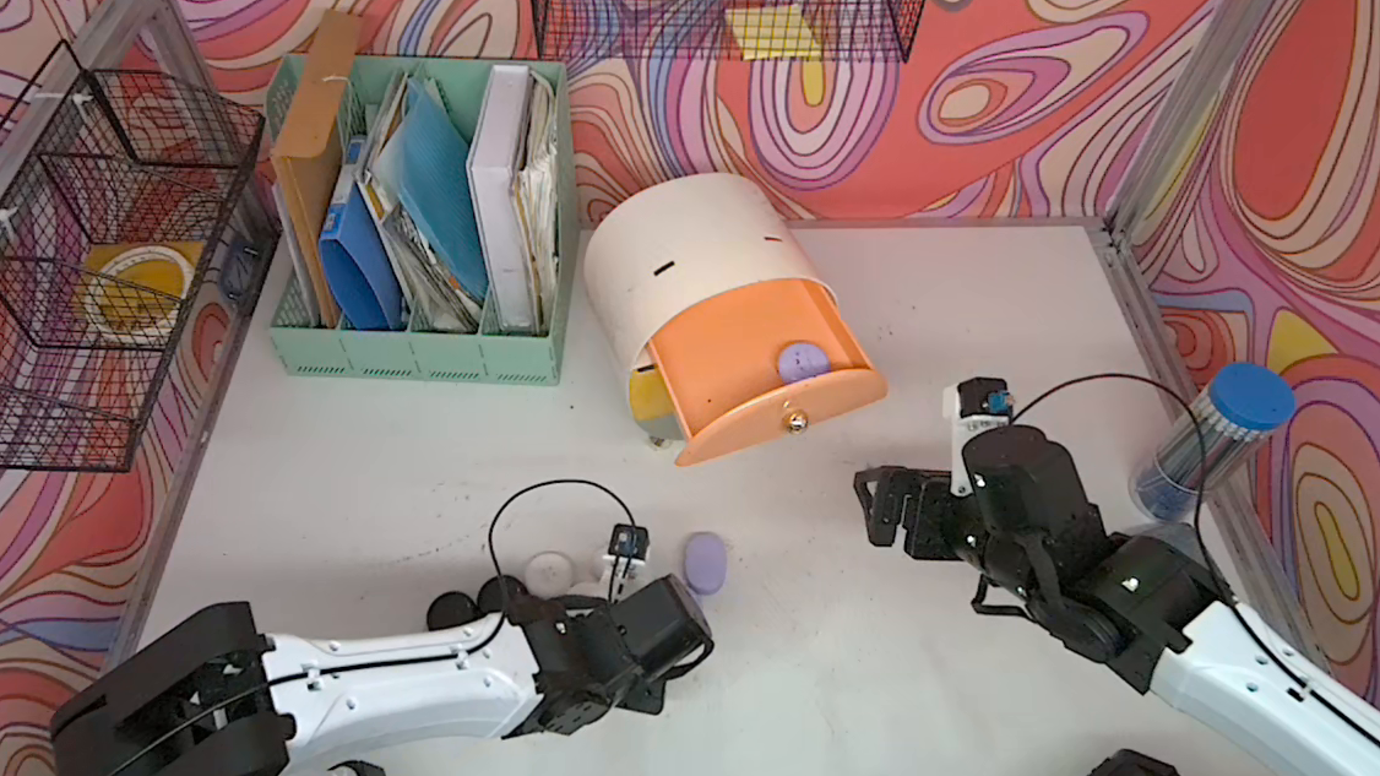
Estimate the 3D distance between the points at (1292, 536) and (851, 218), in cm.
62.2
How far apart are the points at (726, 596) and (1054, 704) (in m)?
0.32
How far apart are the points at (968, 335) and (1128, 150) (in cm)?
34.1
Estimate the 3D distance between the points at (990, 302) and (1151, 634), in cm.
67.3
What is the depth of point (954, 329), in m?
1.12
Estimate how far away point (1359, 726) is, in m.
0.47
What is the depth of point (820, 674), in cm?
85.9
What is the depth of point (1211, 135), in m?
1.07
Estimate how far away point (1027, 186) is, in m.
1.23
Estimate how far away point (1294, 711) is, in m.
0.49
